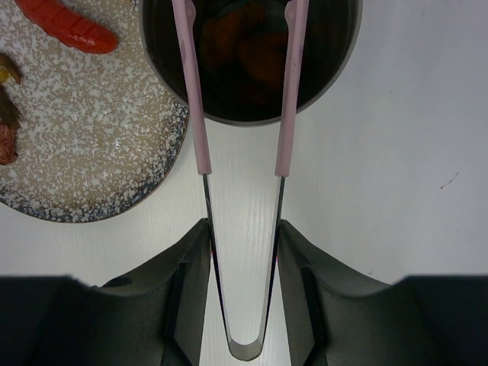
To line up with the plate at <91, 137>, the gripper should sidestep left.
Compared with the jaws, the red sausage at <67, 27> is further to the left in the image.
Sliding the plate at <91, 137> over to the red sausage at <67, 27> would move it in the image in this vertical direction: up.
